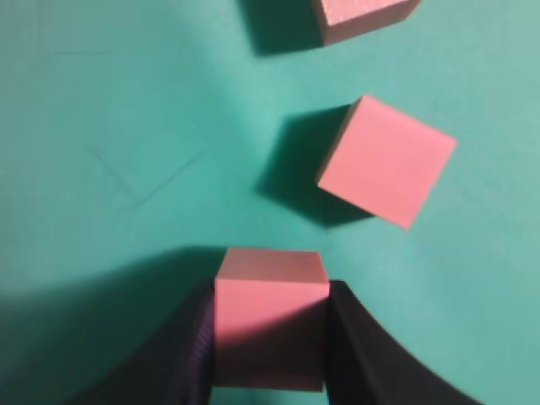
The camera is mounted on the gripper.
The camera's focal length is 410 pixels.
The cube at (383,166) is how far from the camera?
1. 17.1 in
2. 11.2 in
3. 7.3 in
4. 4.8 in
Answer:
4. 4.8 in
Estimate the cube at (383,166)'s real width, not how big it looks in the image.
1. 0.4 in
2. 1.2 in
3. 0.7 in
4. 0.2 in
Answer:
2. 1.2 in
